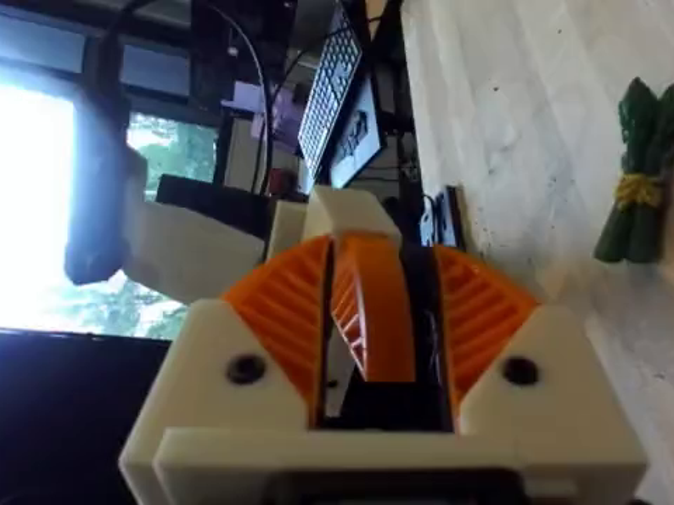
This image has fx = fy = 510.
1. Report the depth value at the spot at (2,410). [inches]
63.2 inches.
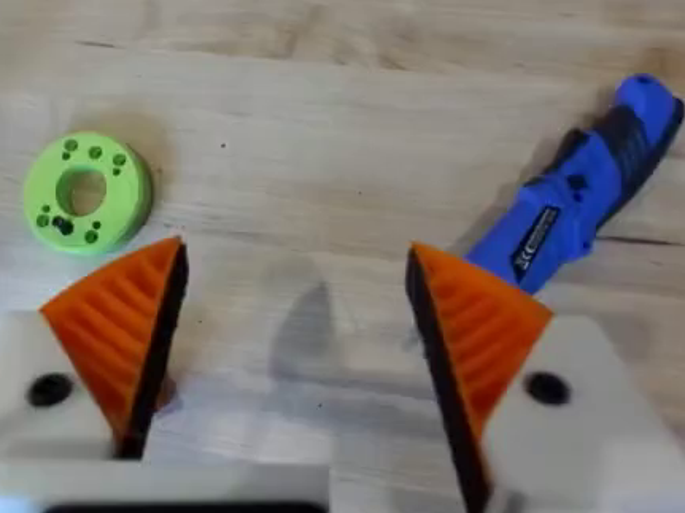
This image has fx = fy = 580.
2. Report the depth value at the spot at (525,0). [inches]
16.7 inches.
